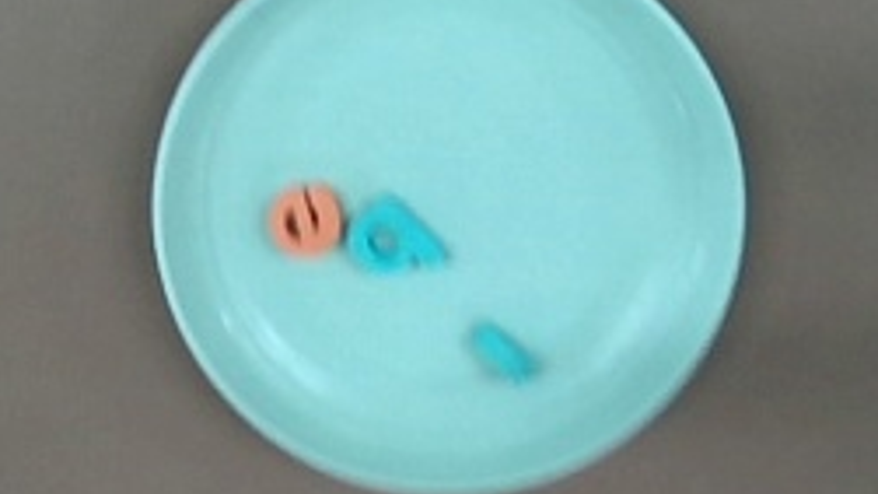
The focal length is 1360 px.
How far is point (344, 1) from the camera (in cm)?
44.9
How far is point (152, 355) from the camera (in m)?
0.50
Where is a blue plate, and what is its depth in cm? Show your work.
Position in the image: (463, 68)
Endpoints: (155, 206), (743, 206)
Span in the image = 743 − 155 = 588 px
Physical span ≈ 19.7 cm
Distance from the camera = focal length × physical span / span in the image = 1360 × 19.7 / 588 = 45.6 cm
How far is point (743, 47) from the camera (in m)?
0.46
